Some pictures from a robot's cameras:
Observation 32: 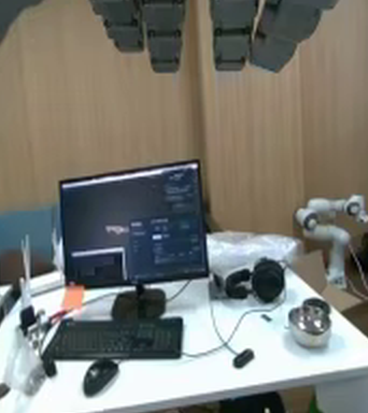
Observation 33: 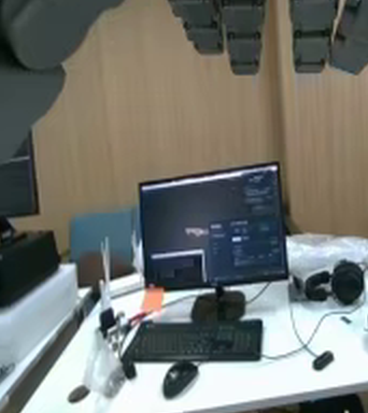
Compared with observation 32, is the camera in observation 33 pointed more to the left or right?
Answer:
left
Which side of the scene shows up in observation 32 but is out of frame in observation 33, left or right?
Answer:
right
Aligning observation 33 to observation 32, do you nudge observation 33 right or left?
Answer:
left
